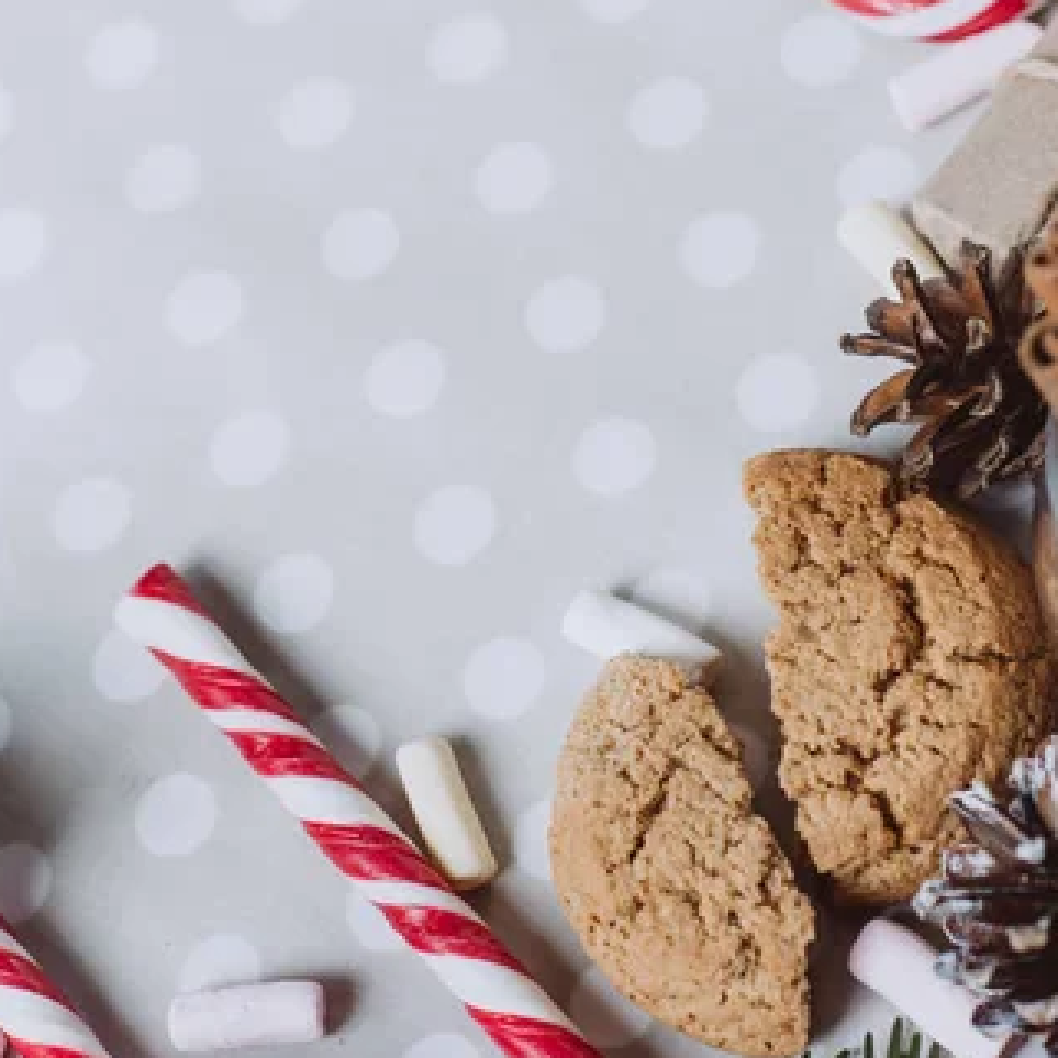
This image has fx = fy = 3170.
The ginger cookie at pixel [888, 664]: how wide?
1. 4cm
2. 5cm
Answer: 1
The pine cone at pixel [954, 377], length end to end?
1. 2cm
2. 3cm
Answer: 2
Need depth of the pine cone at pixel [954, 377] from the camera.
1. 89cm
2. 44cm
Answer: 2
